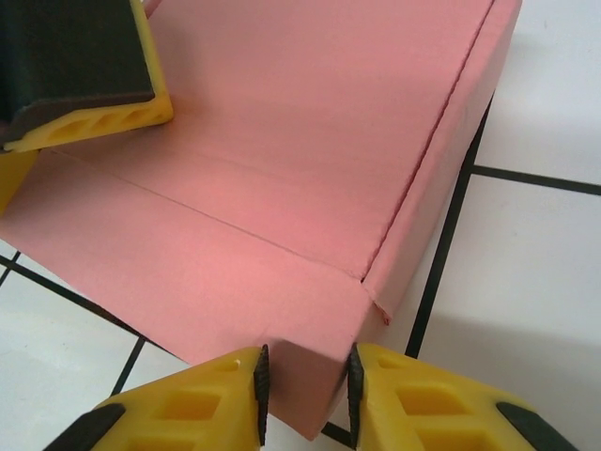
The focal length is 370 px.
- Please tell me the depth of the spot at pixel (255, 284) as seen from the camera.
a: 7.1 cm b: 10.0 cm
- b
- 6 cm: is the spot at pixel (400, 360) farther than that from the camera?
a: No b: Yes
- b
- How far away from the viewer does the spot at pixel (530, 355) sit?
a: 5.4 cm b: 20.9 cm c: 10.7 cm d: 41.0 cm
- c
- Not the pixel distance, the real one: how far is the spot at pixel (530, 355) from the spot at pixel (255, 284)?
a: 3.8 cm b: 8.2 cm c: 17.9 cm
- b
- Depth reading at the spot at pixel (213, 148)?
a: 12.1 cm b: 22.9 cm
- a
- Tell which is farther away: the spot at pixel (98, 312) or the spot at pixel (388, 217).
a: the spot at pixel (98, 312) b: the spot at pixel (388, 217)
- a
